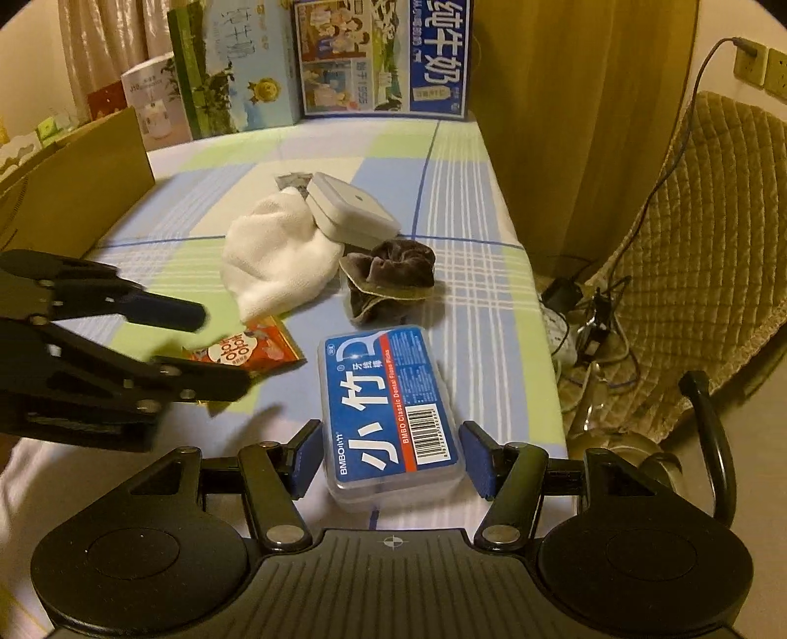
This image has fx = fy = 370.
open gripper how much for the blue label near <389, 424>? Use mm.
~43 mm
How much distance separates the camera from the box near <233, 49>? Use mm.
~409 mm
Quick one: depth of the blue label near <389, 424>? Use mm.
~133 mm
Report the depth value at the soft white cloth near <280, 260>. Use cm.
~23.5 cm
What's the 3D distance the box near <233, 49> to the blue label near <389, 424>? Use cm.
~62.0 cm
